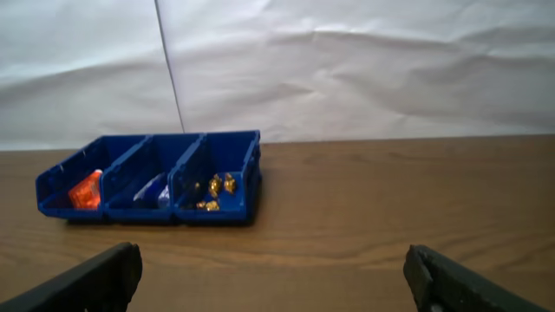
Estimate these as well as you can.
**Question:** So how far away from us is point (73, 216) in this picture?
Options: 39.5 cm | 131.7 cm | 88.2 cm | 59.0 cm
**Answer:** 39.5 cm

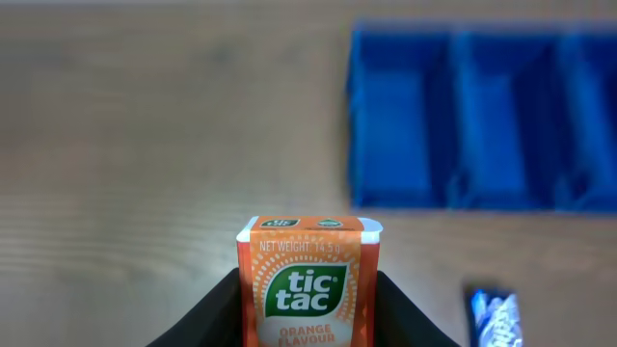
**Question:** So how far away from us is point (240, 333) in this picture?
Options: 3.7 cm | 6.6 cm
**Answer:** 6.6 cm

